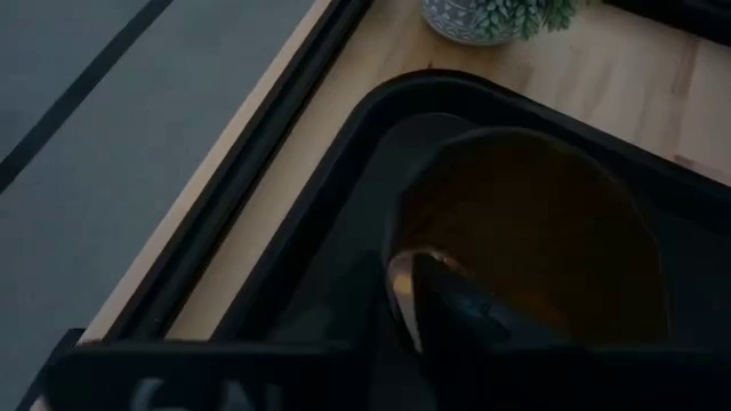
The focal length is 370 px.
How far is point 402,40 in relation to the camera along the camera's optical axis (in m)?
0.23

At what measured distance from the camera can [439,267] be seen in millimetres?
94

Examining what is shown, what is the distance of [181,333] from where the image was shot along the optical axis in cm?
17.2

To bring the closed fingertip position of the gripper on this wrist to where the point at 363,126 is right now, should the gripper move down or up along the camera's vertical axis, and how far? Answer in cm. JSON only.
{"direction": "up", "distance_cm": 6.5}

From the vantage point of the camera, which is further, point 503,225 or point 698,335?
point 698,335

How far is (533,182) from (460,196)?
0.096ft

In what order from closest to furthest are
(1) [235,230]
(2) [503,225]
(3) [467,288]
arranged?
(3) [467,288] < (2) [503,225] < (1) [235,230]

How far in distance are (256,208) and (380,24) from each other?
0.461ft

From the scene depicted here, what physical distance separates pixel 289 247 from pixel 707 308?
22.2 cm

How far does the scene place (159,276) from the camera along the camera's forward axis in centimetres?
17.3

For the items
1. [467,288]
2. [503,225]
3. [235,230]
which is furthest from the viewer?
[235,230]

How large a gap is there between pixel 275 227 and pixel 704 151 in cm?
26.1

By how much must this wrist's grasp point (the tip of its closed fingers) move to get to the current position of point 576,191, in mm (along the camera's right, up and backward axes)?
(71, 26, -34)

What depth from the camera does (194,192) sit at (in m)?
0.19

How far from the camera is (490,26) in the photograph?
212 millimetres

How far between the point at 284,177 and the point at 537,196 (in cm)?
12.4

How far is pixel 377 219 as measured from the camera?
20.0 cm

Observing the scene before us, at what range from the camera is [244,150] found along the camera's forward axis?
196 millimetres

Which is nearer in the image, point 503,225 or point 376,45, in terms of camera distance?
point 503,225

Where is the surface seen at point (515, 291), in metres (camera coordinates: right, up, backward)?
(0.062, -0.035, -0.156)

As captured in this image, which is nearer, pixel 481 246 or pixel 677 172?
pixel 481 246

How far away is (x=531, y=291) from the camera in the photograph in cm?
15.4

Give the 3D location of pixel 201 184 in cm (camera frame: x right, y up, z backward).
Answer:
(-8.5, 1.3, -18.8)

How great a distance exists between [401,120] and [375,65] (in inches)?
1.53

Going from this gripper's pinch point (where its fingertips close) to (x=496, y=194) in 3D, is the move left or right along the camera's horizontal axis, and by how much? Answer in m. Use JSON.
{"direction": "right", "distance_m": 0.040}

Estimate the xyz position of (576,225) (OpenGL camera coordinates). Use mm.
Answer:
(82, -6, -146)

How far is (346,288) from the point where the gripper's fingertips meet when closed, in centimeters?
3.3
